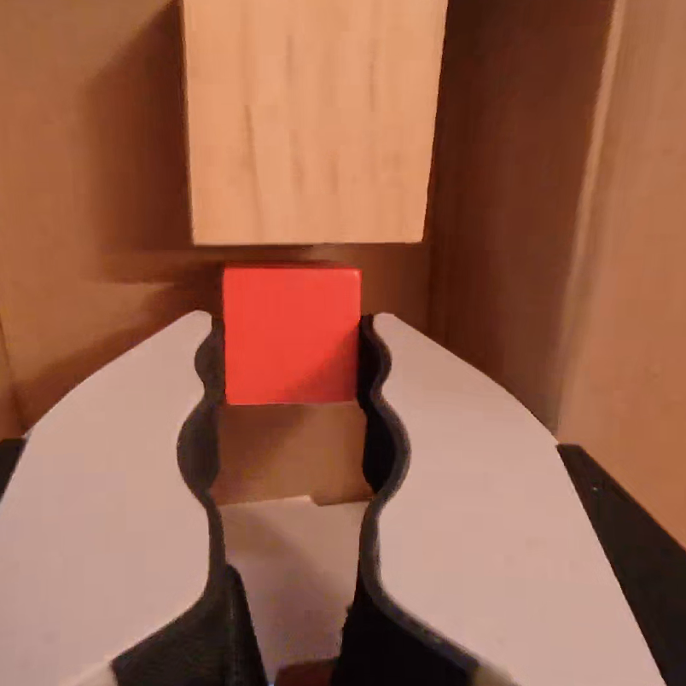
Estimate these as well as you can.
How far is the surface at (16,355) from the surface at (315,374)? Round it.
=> 7cm
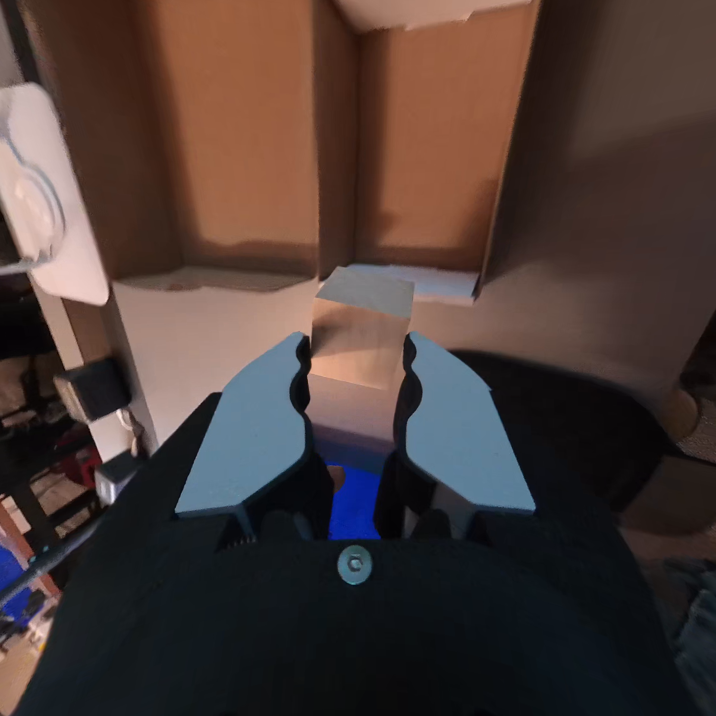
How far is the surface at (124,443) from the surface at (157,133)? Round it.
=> 54cm
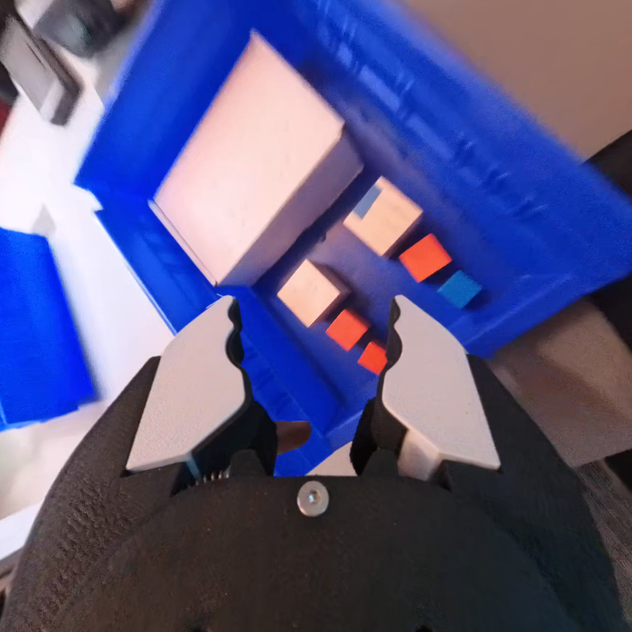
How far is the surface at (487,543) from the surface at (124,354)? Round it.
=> 45cm
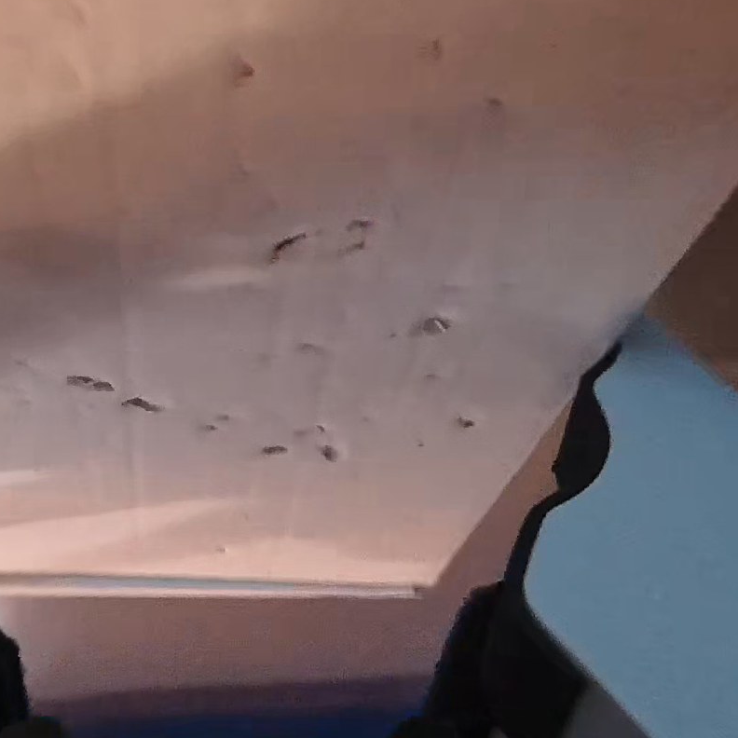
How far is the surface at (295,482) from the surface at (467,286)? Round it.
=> 5cm
